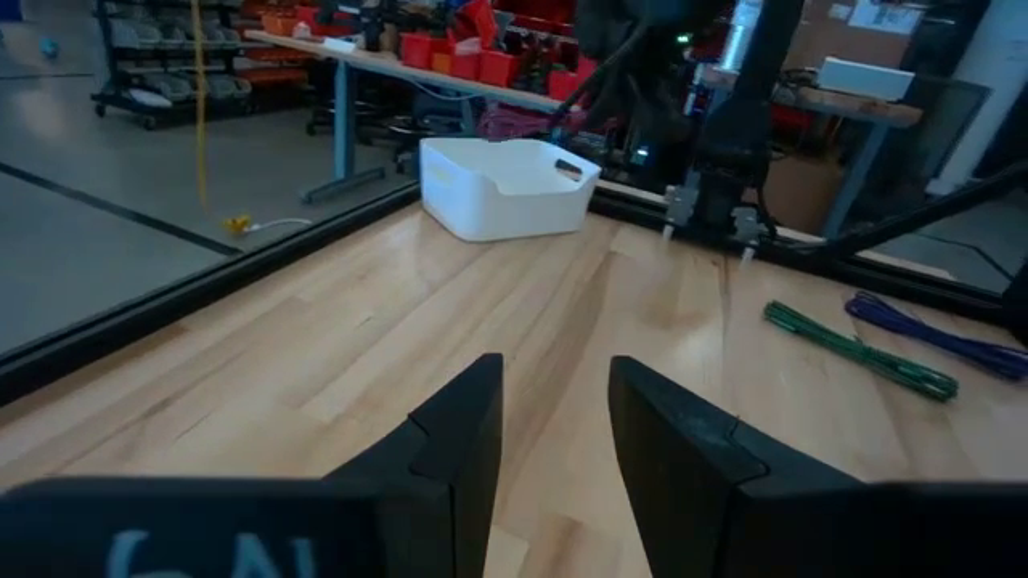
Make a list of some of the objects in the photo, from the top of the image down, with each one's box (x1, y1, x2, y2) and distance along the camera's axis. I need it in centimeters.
cardboard box: [784, 0, 920, 69]; 217.3 cm
white plastic basket: [111, 19, 162, 50]; 332.4 cm
red plastic bin: [400, 32, 448, 69]; 240.8 cm
red plastic bin: [479, 50, 520, 87]; 227.5 cm
red plastic bin: [450, 53, 480, 80]; 230.4 cm
white box: [818, 56, 914, 101]; 188.3 cm
red plastic bin: [548, 71, 583, 101]; 221.3 cm
white plastic basket: [143, 74, 193, 101]; 355.6 cm
black office chair: [389, 93, 475, 177]; 380.4 cm
white plastic basket: [419, 138, 601, 241]; 56.7 cm
cardboard box: [765, 157, 843, 234]; 214.7 cm
yellow electrical connector: [222, 215, 252, 236]; 247.1 cm
dark blue cable bundle: [845, 291, 1028, 381]; 52.8 cm
green cable bundle: [763, 302, 959, 401]; 46.4 cm

